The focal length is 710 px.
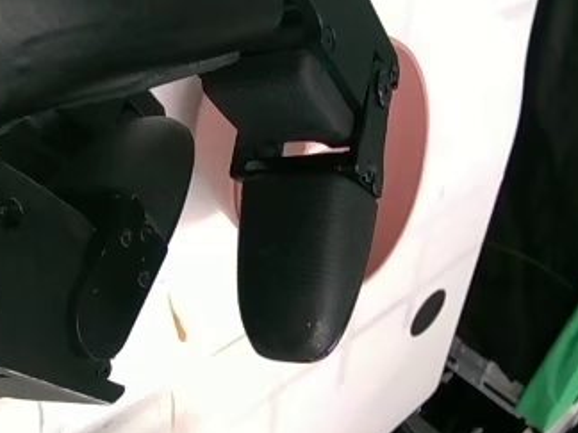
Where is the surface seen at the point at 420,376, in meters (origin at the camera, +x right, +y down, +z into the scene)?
(0.157, 0.192, 0.846)

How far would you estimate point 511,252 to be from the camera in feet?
3.58

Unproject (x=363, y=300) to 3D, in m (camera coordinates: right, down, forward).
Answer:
(0.065, 0.073, 0.618)

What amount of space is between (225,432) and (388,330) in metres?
0.21

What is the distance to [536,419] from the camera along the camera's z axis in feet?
3.89

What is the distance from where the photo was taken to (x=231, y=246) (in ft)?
1.44

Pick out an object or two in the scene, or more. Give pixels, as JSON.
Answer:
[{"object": "pink bowls", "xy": [402, 143]}]

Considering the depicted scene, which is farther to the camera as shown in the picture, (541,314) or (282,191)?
(541,314)

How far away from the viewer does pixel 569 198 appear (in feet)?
3.24

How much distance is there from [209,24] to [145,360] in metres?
0.37

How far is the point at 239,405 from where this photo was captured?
550mm

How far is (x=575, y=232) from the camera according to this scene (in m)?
1.00

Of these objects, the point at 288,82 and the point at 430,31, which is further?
the point at 430,31

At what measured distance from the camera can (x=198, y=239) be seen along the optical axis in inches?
16.24

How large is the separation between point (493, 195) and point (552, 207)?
0.34m

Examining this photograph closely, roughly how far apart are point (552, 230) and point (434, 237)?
1.446 feet

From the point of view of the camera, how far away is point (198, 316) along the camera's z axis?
452 millimetres

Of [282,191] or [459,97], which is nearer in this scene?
[282,191]
